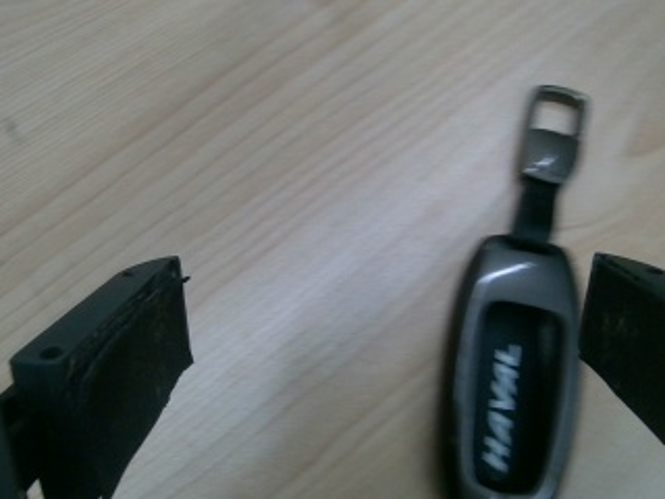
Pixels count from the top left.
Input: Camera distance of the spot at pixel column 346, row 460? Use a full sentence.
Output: The estimated depth of the spot at pixel column 346, row 460 from the camera is 5.6 in.
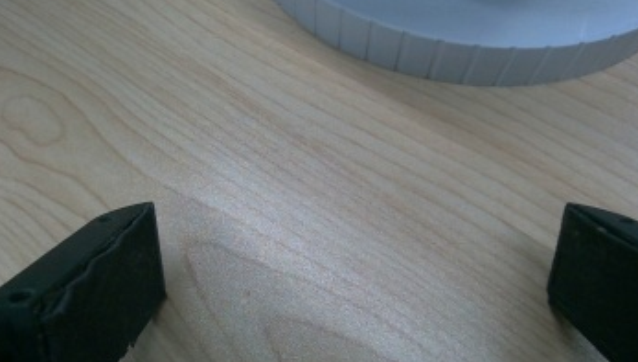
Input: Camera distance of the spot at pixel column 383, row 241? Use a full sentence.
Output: The estimated depth of the spot at pixel column 383, row 241 from the camera is 3.9 in.
